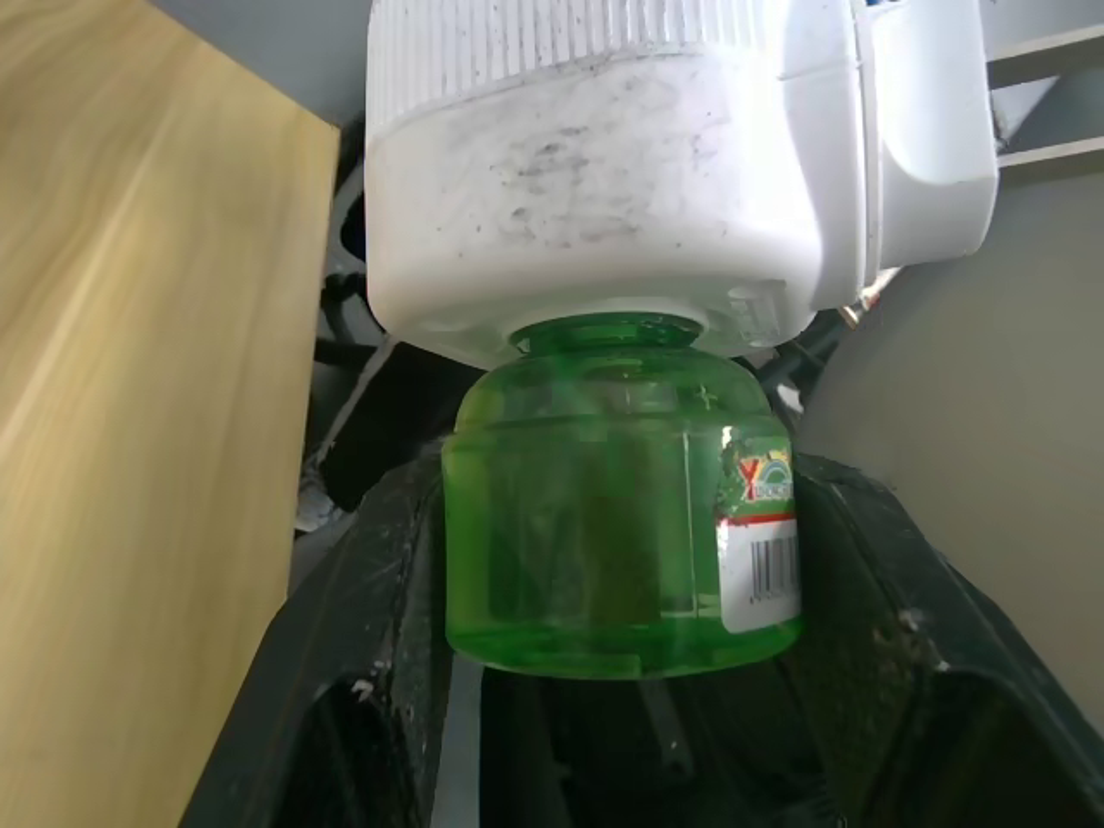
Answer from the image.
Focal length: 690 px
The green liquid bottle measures 0.04 m across.
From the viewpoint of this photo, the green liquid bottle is 0.07 m away.
